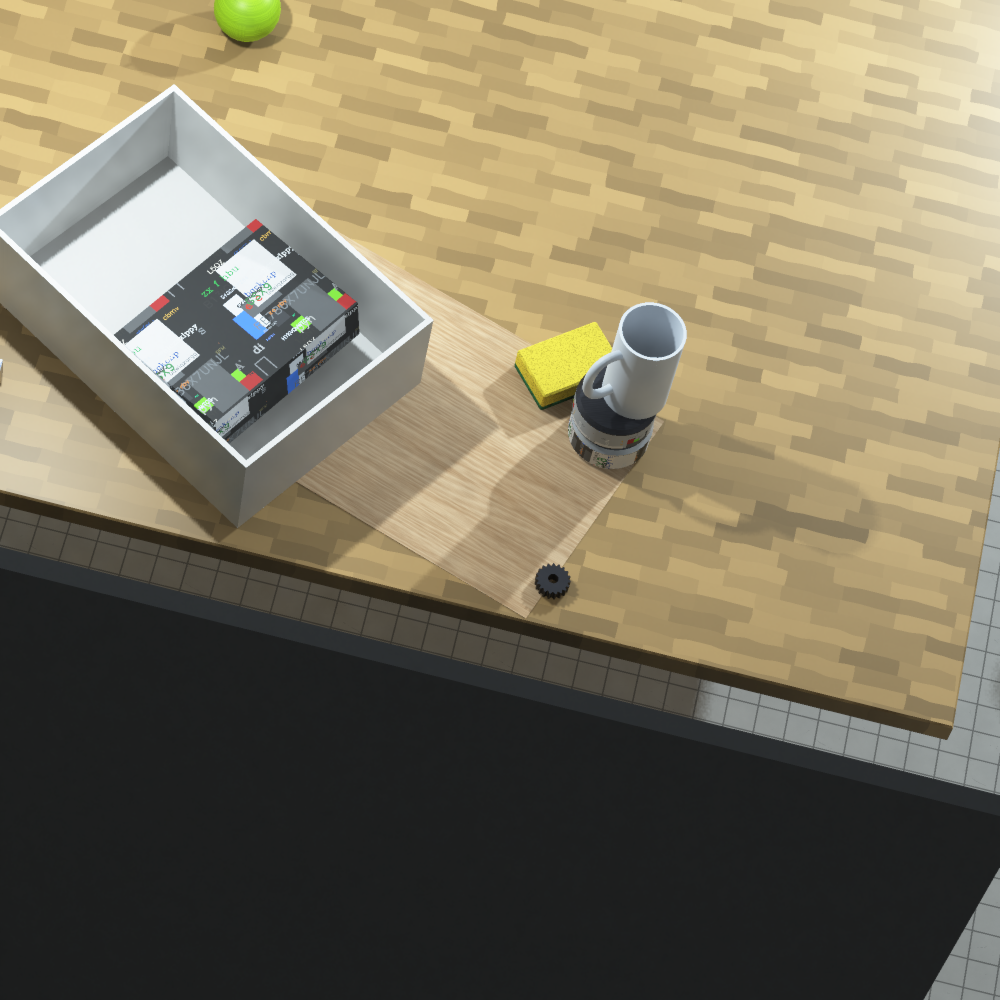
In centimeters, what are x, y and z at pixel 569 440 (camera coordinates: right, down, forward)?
(7.1, -6.1, 395.5)

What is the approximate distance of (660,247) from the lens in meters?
4.09

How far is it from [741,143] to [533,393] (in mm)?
412

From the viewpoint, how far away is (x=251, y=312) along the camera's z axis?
3882 millimetres

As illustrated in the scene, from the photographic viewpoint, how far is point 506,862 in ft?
11.81

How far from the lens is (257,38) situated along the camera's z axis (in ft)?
13.57

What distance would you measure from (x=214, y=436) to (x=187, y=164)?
40.5 cm

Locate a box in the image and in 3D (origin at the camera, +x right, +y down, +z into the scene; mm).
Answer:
[242, 329], at (-258, -171, 3871)

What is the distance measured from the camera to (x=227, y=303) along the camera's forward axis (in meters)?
3.89

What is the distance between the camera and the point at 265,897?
3.78 meters

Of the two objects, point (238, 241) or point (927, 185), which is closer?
point (238, 241)

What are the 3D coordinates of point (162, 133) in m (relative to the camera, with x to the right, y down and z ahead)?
(-0.352, -0.382, 4.019)

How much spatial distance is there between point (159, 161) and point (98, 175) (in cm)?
10.7

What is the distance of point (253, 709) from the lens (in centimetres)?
344.4

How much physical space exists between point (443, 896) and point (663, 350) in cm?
60.7

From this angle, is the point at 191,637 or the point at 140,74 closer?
the point at 191,637

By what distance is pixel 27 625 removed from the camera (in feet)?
11.15

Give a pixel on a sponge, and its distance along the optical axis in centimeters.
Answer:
[560, 363], 397.1 centimeters

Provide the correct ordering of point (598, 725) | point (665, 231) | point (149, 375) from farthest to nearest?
point (665, 231) > point (149, 375) > point (598, 725)
